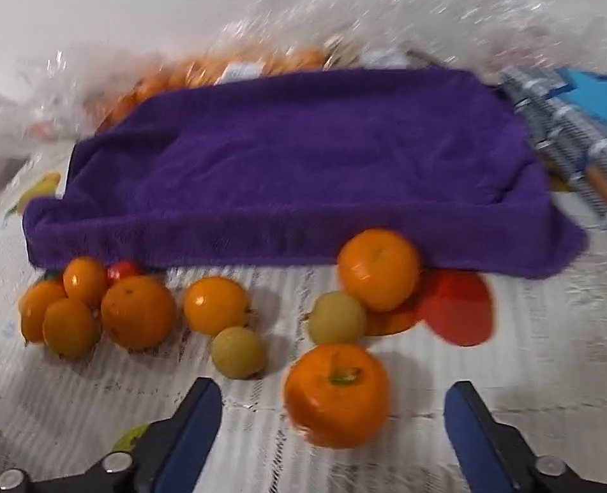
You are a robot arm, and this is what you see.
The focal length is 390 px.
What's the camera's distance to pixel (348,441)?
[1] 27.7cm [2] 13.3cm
2

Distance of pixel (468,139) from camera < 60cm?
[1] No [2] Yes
2

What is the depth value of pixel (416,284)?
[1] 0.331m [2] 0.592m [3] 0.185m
3

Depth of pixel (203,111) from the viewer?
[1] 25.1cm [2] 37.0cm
2

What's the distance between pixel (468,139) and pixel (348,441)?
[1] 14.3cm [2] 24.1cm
2

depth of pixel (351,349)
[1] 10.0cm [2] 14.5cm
2

